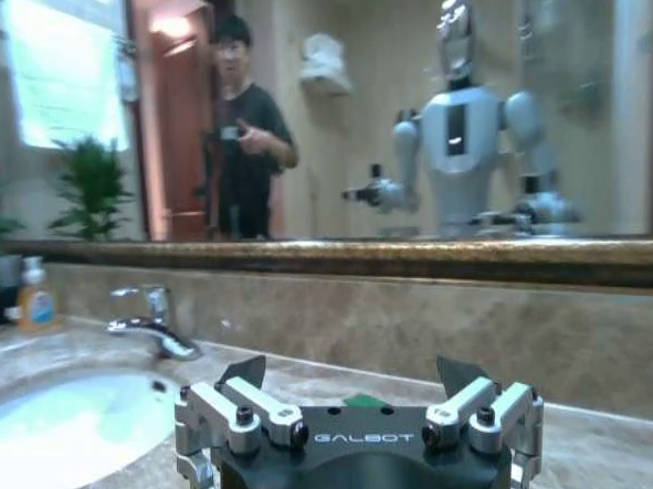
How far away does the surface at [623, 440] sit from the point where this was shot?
~1.4 ft
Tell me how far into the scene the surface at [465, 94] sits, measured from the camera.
~4.2 ft
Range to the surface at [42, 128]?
~4.9 ft
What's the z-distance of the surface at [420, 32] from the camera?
~8.8 ft
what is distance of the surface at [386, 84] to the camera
~9.3 ft
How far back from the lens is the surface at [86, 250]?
~3.5 ft
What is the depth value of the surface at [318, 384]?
~2.0 ft
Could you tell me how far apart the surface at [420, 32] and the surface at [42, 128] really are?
~7.8 ft
